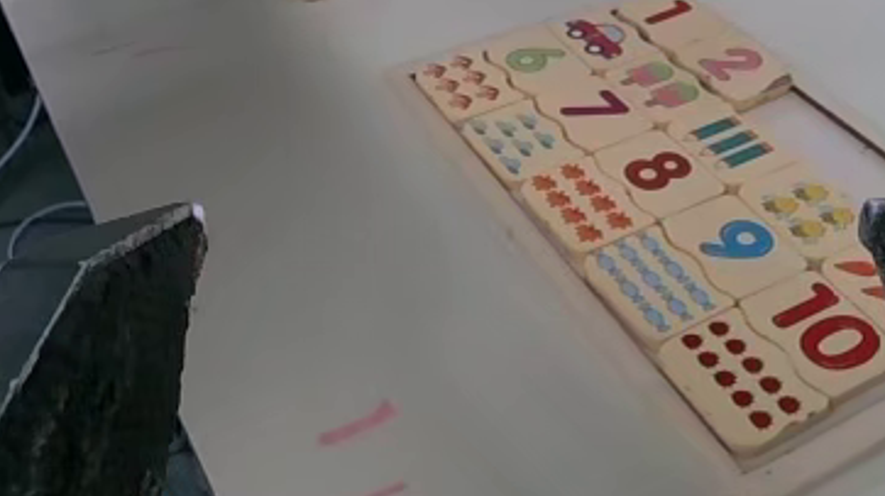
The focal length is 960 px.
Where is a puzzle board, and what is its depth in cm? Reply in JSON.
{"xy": [690, 184], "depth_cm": 29.4}
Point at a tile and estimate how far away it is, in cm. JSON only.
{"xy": [739, 379], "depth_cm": 23.9}
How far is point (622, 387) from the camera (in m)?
0.24
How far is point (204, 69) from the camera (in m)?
0.37
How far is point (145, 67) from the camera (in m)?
0.37
